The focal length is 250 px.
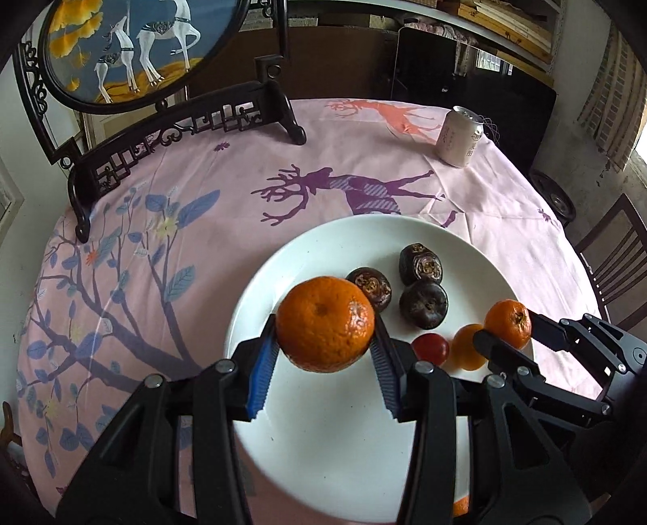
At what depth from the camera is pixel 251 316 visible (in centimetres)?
17.1

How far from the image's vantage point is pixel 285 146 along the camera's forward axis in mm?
340

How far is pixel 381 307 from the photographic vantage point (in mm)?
187

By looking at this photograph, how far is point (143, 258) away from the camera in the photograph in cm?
22.5

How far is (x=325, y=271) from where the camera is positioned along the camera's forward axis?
8.23 inches

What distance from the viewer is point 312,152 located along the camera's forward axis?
13.13 inches

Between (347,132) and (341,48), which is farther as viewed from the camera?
(341,48)

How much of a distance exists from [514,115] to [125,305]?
1.817 meters

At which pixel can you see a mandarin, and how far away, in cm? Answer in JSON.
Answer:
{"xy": [325, 323], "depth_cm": 9.6}

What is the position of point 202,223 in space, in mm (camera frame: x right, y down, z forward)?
(-132, -36, 248)

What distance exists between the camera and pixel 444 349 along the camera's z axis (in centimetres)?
15.6

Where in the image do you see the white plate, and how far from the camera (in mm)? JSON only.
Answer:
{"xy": [323, 456], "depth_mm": 133}

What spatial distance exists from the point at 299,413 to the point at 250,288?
9.9 centimetres

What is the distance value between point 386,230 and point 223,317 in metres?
0.164

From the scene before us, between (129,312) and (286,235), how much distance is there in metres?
0.186

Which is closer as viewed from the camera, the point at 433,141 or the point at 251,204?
the point at 251,204

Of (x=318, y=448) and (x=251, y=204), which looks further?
(x=251, y=204)

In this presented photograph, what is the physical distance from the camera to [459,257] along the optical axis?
8.34 inches

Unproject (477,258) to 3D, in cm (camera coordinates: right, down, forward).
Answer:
(14.7, 0.2, 20.5)
